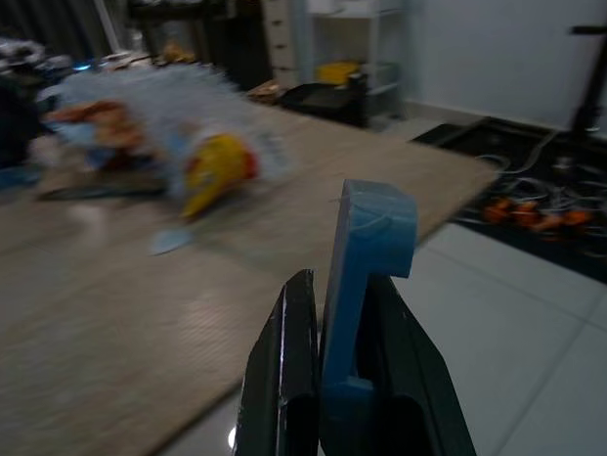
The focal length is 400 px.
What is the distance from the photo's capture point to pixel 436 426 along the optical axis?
61 millimetres

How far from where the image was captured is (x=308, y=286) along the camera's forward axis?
95 millimetres

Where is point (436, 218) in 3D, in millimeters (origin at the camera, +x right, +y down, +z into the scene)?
(99, -7, 296)

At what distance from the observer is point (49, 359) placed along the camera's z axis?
23.8cm

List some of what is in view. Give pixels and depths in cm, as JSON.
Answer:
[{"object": "blue scrap", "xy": [351, 280], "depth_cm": 6.9}]

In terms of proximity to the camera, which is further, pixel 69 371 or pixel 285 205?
pixel 285 205

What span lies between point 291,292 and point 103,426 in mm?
165

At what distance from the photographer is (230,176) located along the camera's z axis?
1.091 feet

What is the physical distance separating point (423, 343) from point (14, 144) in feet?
1.792

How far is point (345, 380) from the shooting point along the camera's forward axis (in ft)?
0.231

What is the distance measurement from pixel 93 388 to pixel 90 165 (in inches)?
10.93

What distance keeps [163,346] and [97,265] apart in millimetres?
119

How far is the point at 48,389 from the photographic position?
0.722ft

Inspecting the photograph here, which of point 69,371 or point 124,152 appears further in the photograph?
point 124,152

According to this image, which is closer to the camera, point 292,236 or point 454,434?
point 454,434

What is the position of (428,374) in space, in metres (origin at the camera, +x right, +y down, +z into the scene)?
(0.022, 0.025, 0.069)

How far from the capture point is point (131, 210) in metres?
0.379

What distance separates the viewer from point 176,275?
288mm
